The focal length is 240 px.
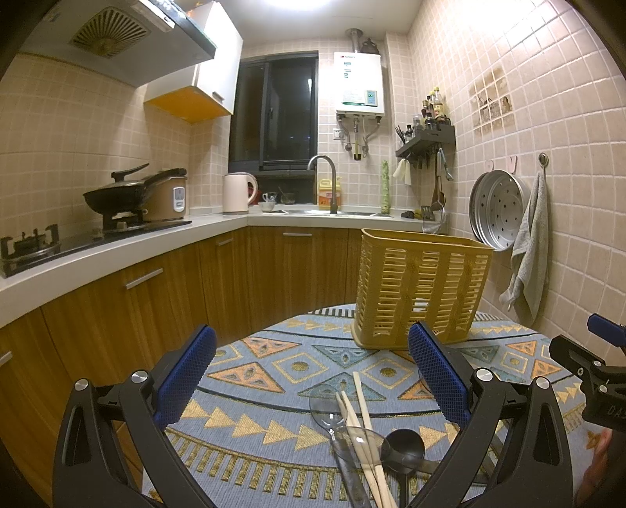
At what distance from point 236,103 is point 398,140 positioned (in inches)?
52.40

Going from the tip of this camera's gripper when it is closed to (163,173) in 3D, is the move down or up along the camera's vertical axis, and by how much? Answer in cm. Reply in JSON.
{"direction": "up", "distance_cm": 31.3}

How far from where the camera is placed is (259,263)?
4.127 ft

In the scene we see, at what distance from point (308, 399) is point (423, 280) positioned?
19.0 centimetres

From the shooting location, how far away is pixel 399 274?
0.885ft

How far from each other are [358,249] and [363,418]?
1.048m

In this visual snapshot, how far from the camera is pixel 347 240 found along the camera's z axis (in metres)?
1.186

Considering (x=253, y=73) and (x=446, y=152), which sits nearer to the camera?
(x=446, y=152)

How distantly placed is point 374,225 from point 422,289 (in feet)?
2.996

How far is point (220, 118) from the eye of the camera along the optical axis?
1413 mm

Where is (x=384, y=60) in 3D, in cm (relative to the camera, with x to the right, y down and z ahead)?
(55.2, -153.4, 132.7)

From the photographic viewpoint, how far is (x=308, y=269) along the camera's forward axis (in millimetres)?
1243

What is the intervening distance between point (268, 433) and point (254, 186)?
133.9cm

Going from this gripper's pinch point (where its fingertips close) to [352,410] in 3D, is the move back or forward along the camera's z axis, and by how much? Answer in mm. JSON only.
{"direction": "forward", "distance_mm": 63}

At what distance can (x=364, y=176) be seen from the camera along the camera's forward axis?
65.05 inches

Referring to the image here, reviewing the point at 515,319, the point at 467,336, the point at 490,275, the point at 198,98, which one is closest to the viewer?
the point at 467,336

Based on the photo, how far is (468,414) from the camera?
0.167 feet

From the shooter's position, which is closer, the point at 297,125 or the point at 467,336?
the point at 467,336

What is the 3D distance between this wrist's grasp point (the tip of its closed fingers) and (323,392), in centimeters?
13.7

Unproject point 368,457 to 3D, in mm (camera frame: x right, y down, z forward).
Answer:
(45, 161, 141)

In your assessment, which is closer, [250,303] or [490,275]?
[490,275]

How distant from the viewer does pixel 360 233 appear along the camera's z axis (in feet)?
3.847

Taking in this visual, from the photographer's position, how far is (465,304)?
0.286m

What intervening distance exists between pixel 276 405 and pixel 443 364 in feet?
0.600

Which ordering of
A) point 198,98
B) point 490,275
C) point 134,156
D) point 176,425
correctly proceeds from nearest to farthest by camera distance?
point 176,425 → point 490,275 → point 134,156 → point 198,98

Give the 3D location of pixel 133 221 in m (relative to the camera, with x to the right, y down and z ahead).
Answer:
(-0.663, -0.137, 0.703)

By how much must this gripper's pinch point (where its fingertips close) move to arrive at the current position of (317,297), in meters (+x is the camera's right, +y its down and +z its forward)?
(0.028, 0.173, 1.149)
